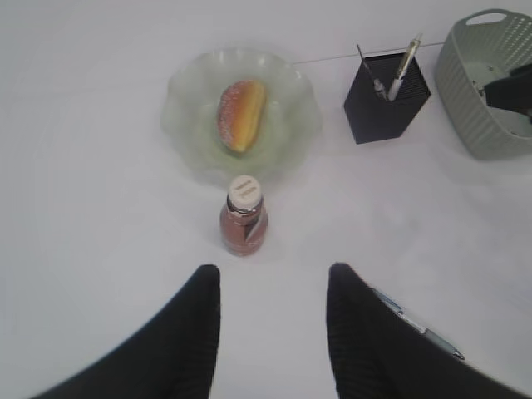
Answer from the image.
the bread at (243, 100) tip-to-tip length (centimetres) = 10.2
